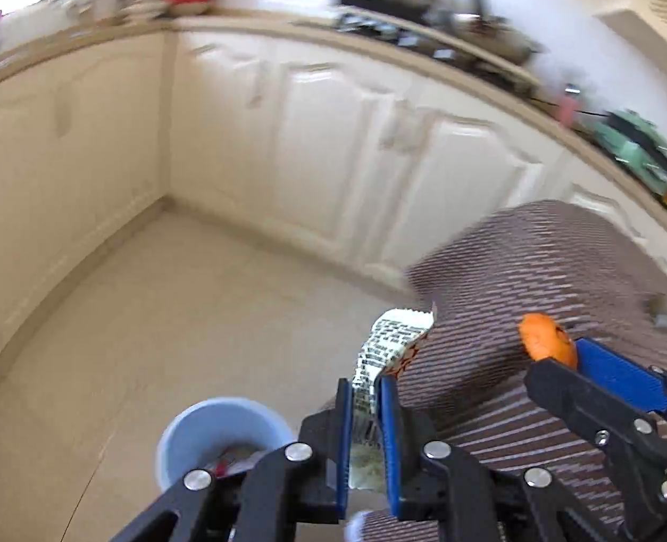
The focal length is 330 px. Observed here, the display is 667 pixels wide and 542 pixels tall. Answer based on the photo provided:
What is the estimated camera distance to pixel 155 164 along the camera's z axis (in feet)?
3.53

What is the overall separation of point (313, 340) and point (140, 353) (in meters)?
0.53

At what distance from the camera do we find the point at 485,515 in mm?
47

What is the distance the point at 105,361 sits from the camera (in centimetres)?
74.9

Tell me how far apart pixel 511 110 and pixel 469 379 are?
0.68m

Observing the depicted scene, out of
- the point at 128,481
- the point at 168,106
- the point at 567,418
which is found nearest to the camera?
the point at 567,418

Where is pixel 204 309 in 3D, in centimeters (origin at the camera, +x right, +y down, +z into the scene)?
(-40.4, 11.3, 96.4)

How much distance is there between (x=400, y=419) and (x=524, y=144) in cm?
81.3

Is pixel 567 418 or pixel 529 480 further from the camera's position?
pixel 567 418

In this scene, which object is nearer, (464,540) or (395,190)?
(464,540)

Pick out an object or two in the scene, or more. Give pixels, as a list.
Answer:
- printed wrapper [388,343]

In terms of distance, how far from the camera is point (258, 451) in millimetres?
622

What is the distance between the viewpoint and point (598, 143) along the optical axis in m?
0.79

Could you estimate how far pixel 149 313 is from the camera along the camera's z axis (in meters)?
0.90

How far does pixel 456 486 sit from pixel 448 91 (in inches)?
32.10

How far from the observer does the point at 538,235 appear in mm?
280

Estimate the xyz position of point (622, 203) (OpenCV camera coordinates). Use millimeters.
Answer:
(759, -211, 609)

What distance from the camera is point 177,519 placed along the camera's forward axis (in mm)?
50
